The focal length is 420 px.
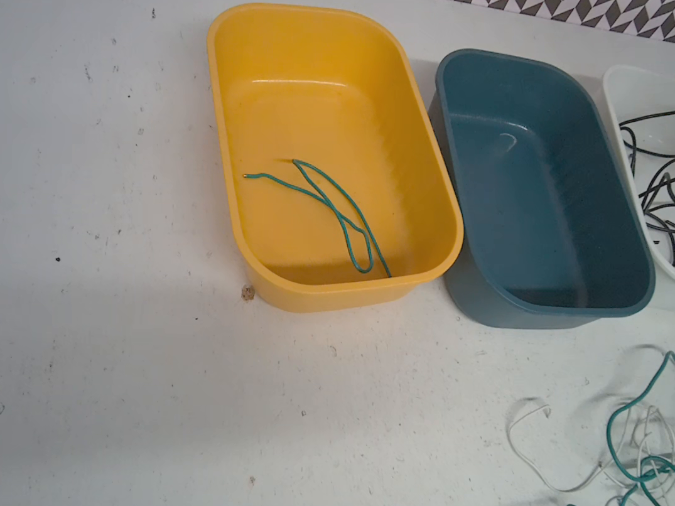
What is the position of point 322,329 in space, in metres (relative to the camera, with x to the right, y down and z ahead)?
(-0.010, 0.058, 0.325)

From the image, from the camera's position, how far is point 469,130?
467 millimetres

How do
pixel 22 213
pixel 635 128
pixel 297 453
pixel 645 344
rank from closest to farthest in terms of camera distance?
pixel 297 453 → pixel 22 213 → pixel 645 344 → pixel 635 128

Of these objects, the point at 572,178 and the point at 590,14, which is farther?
the point at 590,14

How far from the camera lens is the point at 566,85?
0.436 m

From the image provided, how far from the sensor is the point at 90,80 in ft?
1.277

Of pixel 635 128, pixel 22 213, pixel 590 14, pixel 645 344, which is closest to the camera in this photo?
pixel 22 213

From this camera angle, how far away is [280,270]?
1.107 ft

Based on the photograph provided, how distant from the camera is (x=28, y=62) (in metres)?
0.382

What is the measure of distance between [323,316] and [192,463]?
134mm

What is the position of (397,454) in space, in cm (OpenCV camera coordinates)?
(4.3, 13.6, 29.1)

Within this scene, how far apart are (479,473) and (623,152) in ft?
0.985

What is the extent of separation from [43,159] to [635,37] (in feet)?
2.597

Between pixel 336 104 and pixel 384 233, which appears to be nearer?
pixel 384 233

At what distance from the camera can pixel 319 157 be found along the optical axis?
1.317ft

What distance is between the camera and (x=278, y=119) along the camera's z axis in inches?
16.17

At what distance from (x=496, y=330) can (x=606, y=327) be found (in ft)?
0.386

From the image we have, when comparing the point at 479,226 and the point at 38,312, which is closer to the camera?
the point at 38,312

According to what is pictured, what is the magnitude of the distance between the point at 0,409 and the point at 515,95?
50.4cm

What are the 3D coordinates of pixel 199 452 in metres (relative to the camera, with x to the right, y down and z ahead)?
(-0.089, 0.122, 0.261)

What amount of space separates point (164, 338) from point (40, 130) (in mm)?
199

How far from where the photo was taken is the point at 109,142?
0.362 m

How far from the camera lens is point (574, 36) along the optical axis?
0.630 meters
